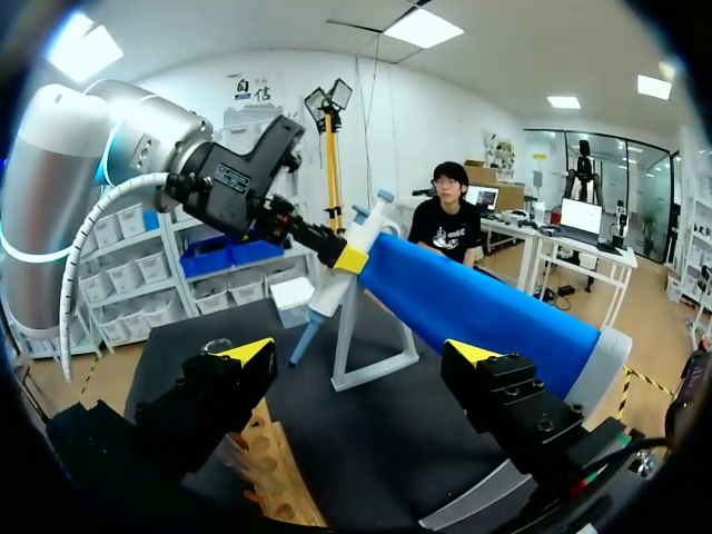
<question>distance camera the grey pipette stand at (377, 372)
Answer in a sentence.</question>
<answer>The depth is 1.2 feet.</answer>
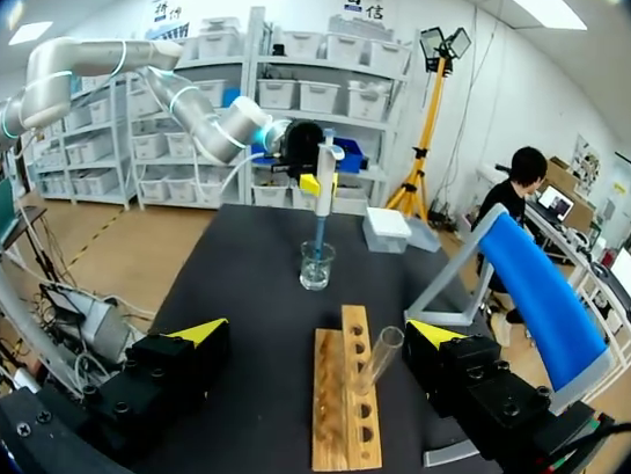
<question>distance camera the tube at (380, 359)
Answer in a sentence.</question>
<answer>The depth is 0.6 feet.</answer>
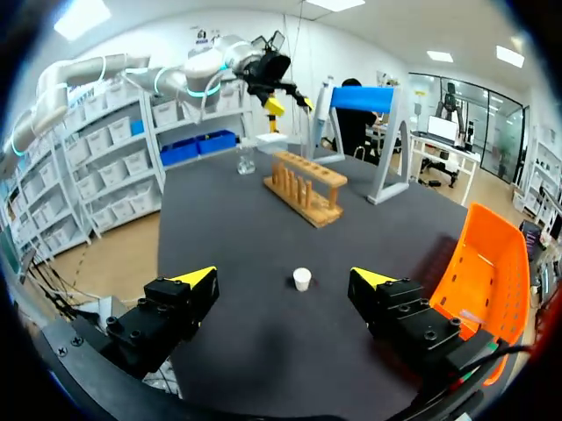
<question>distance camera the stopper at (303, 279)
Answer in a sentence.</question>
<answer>The depth is 0.7 feet.</answer>
